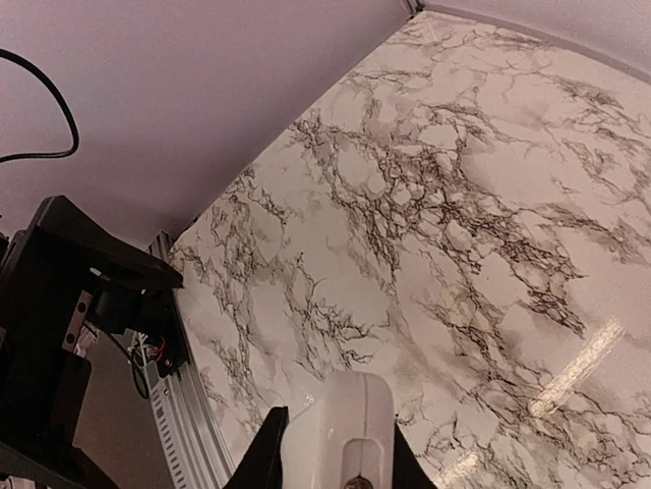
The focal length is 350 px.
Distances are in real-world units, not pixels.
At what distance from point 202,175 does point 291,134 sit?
0.657 ft

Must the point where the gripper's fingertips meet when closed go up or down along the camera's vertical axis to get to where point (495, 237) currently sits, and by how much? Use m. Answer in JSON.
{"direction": "up", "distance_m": 0.055}

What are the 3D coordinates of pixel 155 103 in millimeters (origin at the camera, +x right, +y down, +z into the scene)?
(-281, -239, 531)

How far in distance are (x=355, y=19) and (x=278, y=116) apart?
0.839 ft

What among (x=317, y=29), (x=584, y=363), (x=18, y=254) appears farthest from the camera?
(x=317, y=29)

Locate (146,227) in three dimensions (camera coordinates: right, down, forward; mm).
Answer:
(-353, -30, 669)

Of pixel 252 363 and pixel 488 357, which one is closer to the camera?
pixel 488 357

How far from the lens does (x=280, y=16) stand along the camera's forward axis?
21.24 inches

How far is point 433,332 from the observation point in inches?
12.51

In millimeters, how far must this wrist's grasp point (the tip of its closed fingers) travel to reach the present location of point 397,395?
246

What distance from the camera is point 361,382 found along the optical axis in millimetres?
64

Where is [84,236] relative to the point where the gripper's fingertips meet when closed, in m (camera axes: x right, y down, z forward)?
(-0.105, -0.053, 0.038)

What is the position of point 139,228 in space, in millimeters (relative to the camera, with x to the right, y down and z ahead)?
(-368, -27, 663)

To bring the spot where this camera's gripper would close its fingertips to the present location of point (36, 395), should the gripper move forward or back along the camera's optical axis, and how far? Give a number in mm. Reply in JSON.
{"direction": "forward", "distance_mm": 31}

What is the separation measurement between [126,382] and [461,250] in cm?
59.4

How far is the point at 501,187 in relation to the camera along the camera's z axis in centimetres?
34.1

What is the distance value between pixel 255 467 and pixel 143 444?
54.9cm

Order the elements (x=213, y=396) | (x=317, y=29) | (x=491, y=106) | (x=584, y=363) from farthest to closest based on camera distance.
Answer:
1. (x=317, y=29)
2. (x=213, y=396)
3. (x=491, y=106)
4. (x=584, y=363)

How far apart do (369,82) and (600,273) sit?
0.452 m

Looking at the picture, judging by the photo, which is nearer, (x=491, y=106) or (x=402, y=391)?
(x=402, y=391)

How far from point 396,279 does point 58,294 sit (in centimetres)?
31.0

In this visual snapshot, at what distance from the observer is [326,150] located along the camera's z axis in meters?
0.522

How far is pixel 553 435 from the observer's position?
21.4 cm

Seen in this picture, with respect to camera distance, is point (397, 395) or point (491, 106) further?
point (491, 106)

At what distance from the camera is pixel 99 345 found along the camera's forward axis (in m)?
0.658

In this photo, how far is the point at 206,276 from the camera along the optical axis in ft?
1.779

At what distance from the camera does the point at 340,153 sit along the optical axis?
0.501 m
